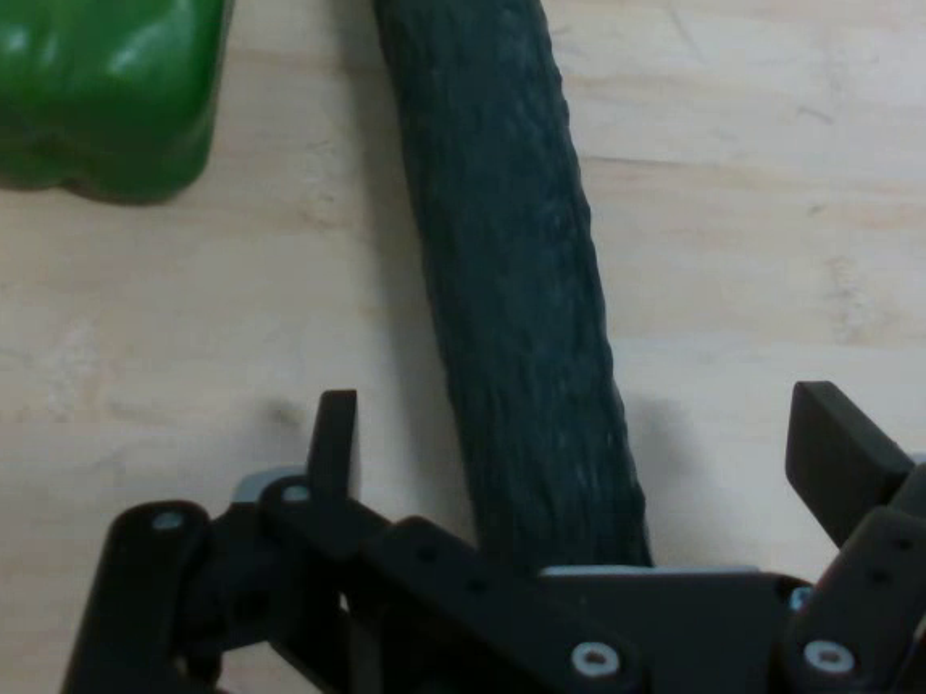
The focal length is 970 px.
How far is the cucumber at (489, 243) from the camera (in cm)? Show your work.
Physical size ≈ 3.3 cm
Opposite edges: (422, 257), (588, 224)
Size in the image = √((588 − 422)² + (257 − 224)²) = 169 px
Depth = focal length × physical size ÷ size in the image = 970 × 3.3 ÷ 169 = 18.9 cm
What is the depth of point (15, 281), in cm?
19.6
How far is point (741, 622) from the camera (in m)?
0.109
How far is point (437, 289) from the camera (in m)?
0.188
